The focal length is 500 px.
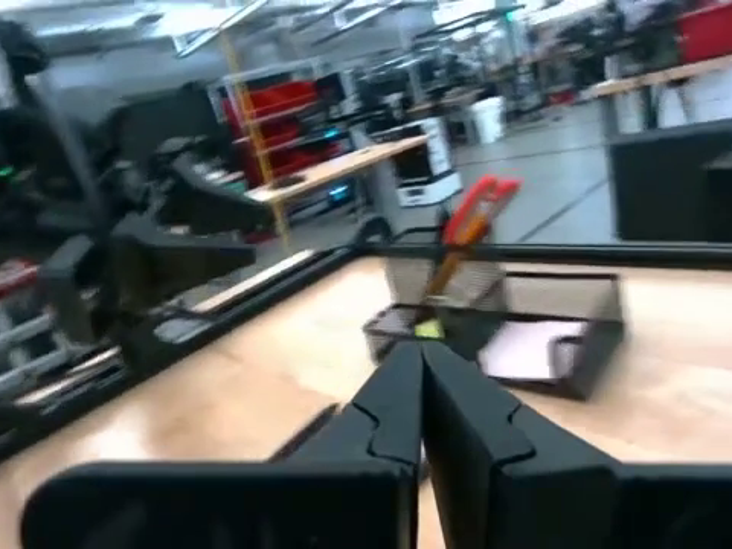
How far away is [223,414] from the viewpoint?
1.556 ft

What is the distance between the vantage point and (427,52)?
525.0 cm

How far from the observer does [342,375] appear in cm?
47.8

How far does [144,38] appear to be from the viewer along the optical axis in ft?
15.102

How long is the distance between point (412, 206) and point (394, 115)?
0.955 metres

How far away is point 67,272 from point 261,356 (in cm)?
34.2

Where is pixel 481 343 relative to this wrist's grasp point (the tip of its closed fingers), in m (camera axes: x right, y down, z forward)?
(0.088, 0.041, 0.314)

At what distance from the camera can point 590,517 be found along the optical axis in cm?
3.8

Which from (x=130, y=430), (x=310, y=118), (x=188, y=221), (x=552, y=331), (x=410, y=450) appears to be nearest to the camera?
(x=410, y=450)

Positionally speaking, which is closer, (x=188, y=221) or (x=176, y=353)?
(x=188, y=221)

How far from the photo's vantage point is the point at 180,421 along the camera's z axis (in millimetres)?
483

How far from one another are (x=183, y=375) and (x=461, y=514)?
1.865 feet

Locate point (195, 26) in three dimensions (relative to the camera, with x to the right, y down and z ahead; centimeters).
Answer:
(-165.5, -240.5, 478.3)

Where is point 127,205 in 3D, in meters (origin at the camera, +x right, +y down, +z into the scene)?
(-0.156, -0.045, 0.321)

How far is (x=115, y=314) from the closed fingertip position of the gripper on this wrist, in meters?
0.245

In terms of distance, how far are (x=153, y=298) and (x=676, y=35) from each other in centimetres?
290.0

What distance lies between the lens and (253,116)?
14.933 feet

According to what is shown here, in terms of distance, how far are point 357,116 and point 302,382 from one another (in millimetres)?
4425

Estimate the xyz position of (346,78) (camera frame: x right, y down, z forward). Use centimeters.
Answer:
(-18.7, -189.2, 477.5)

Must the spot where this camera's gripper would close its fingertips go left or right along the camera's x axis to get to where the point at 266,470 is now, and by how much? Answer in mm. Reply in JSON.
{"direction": "left", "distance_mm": 18}

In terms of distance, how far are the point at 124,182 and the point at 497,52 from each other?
5.761m

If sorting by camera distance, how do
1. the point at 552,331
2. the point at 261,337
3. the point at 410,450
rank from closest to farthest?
the point at 410,450 → the point at 552,331 → the point at 261,337

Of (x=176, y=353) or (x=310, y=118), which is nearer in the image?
(x=176, y=353)

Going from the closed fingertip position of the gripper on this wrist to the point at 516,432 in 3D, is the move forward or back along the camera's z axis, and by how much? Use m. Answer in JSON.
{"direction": "back", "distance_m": 0.044}

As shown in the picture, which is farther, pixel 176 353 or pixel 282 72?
pixel 282 72

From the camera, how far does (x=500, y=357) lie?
407 mm

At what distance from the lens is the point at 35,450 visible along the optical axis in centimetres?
51.1
